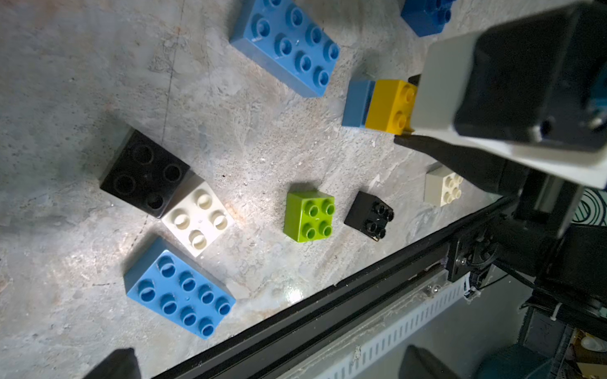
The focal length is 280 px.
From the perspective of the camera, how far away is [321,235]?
212 mm

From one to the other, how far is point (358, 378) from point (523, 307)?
54.1 cm

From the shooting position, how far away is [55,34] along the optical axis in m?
0.113

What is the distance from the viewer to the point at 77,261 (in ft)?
0.438

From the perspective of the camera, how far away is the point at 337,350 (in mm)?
287

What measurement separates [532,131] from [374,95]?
0.132 meters

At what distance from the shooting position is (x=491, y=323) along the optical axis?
0.573 meters

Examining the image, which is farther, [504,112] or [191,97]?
[191,97]

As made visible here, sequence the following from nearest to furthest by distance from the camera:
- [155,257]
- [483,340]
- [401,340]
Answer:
[155,257], [401,340], [483,340]

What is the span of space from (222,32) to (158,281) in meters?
0.137

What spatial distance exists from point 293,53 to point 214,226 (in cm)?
10.5

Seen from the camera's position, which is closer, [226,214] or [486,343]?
[226,214]

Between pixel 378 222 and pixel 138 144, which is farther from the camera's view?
pixel 378 222

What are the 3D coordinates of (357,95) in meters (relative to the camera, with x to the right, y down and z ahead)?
(0.039, -0.065, 0.220)

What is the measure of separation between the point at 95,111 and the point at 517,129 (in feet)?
0.561

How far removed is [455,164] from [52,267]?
0.241 meters

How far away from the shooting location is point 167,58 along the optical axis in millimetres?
142

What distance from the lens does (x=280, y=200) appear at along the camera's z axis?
0.208 metres

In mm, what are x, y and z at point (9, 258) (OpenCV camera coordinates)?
(-143, 31, 115)

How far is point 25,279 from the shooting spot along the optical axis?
0.396ft

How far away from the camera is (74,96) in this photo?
0.395 feet

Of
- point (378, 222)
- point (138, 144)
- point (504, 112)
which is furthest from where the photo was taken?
point (378, 222)

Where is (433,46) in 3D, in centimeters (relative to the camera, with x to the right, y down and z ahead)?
(5.0, -5.3, 12.1)
